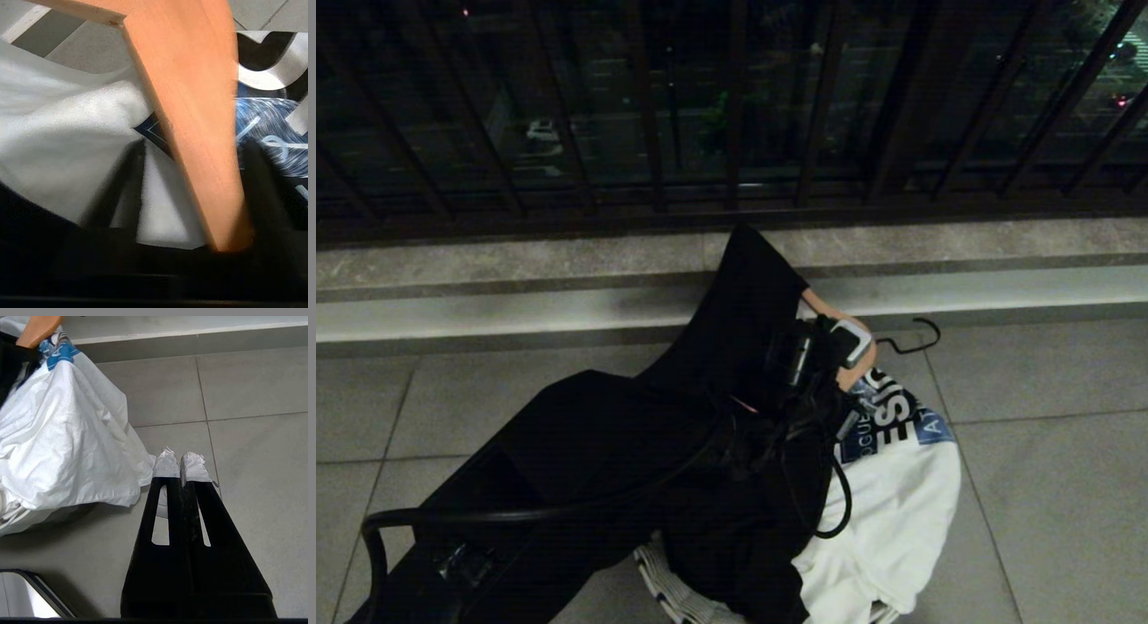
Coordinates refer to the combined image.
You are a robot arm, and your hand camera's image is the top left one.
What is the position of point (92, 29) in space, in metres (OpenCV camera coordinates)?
(-0.118, -0.241, 0.542)

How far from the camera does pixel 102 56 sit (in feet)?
1.761

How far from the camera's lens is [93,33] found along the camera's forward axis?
54.1 cm

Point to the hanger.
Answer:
[191, 128]

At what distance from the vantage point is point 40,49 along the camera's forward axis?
48.8 centimetres

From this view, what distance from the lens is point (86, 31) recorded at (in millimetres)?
539

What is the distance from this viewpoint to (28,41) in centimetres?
46.0

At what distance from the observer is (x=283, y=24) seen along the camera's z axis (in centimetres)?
58.8

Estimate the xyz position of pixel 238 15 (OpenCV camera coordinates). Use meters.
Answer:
(0.180, -0.293, 0.576)

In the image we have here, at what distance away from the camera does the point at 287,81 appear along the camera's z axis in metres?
0.102

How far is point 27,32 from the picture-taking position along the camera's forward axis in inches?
17.70
